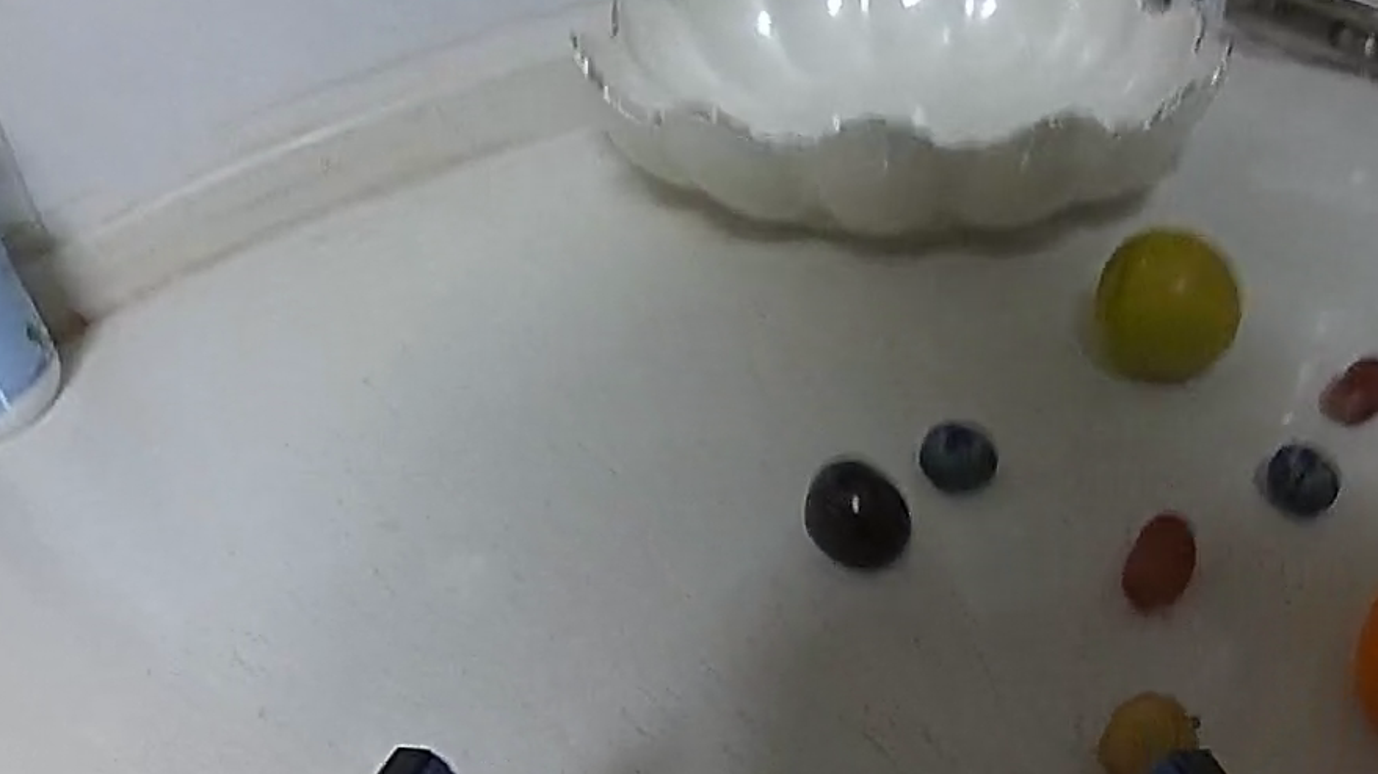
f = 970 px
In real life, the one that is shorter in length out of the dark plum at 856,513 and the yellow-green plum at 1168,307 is the dark plum.
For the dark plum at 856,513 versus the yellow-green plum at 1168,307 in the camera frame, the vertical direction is down.
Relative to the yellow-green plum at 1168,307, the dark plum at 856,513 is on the left in the image.
